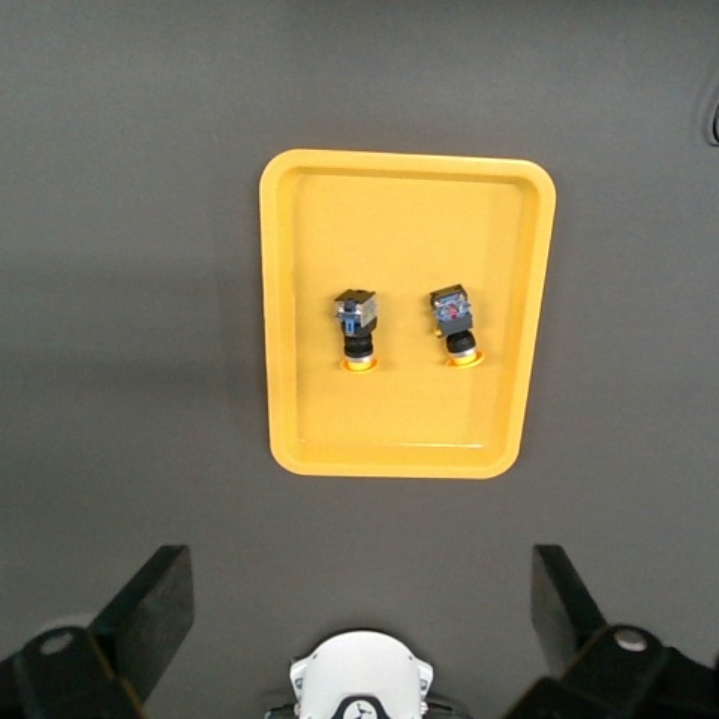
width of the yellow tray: 10.4 in
